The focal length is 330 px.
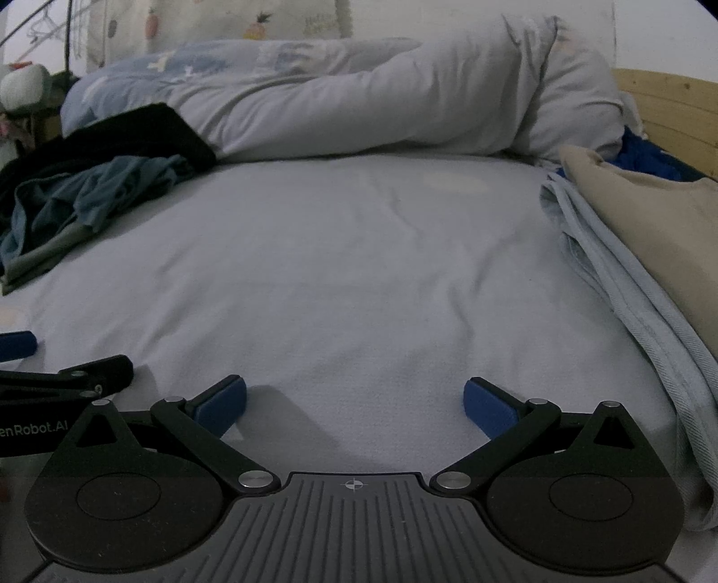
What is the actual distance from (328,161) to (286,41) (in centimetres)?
42.4

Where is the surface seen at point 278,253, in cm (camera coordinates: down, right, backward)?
(-3.2, -5.6, -24.3)

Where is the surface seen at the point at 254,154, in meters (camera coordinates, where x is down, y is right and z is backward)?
(-0.234, -0.164, -0.495)

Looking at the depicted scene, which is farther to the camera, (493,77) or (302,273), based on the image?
(493,77)

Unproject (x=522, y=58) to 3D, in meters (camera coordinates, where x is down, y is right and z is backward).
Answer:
(-0.471, 0.332, -0.473)

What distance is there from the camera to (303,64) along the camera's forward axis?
0.610 metres

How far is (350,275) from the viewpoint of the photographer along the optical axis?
22.1 cm

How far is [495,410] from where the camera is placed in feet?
0.333

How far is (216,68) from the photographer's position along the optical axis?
23.63 inches

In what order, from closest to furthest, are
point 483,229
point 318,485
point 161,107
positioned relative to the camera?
point 318,485 → point 483,229 → point 161,107

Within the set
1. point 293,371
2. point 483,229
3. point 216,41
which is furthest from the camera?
point 216,41

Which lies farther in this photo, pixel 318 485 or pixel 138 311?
pixel 138 311

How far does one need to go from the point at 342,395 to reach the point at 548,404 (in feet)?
0.284

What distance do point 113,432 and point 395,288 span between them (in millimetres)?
174

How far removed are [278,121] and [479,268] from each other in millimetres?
402

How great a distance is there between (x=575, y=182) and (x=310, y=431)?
29.3 cm

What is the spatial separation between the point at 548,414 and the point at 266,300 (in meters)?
0.162

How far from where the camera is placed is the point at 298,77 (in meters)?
0.512

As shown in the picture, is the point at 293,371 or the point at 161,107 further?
the point at 161,107

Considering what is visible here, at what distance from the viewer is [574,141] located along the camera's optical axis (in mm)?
523

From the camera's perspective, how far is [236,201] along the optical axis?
343 millimetres

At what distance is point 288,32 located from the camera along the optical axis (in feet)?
2.742

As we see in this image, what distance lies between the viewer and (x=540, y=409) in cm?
8.0
